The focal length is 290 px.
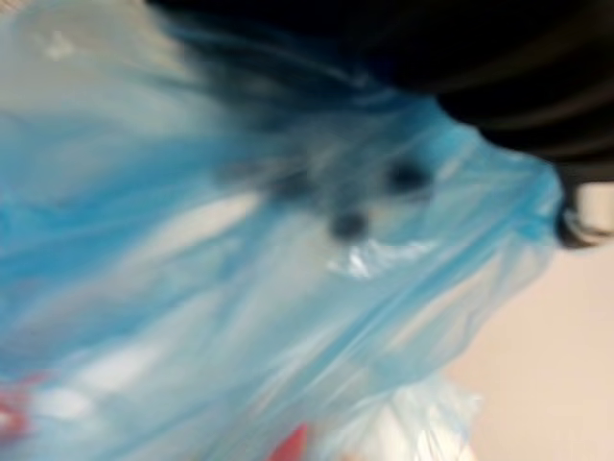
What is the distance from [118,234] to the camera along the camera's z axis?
8.7 centimetres

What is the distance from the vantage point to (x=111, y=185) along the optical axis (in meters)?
0.083

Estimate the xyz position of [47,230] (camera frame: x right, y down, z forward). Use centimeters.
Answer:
(-7.3, -0.2, 7.8)

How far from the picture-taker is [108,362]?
10.0 cm

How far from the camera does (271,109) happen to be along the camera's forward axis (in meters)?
0.089

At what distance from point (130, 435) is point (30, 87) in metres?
0.120

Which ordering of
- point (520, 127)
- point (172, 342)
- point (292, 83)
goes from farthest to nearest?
point (172, 342), point (292, 83), point (520, 127)

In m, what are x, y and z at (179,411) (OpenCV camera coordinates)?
(-0.055, 0.069, 0.116)

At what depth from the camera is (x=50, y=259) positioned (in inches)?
3.13

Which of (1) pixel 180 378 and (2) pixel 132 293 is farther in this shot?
(1) pixel 180 378

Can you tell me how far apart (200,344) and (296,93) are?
0.104 m

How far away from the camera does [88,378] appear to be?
0.345 ft

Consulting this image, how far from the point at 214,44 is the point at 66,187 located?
55mm

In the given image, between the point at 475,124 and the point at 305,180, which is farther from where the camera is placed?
the point at 305,180

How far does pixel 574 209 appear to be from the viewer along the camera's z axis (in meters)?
0.110

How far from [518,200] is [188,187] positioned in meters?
0.167

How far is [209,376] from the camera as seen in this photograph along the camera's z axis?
124 mm

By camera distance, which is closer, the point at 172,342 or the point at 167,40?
the point at 167,40

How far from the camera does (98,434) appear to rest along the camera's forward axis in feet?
0.502

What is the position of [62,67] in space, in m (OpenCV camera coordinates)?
(-0.064, -0.043, 0.072)

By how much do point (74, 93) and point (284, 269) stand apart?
79 millimetres

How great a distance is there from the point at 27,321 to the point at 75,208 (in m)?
0.034

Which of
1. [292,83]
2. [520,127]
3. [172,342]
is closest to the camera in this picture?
[520,127]
